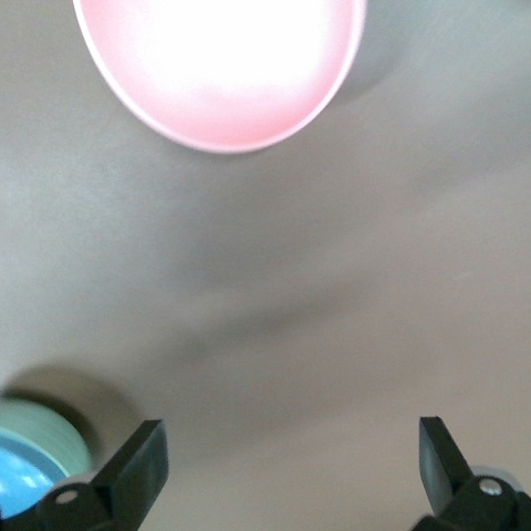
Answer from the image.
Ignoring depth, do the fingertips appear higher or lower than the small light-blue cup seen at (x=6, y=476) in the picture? higher
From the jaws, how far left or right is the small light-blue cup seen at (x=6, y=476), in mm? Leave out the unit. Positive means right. -223
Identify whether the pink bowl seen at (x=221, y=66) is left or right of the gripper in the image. left
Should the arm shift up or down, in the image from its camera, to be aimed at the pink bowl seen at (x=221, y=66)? up
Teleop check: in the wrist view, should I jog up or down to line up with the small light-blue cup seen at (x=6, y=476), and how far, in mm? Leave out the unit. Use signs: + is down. +111
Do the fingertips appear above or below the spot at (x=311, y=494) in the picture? above
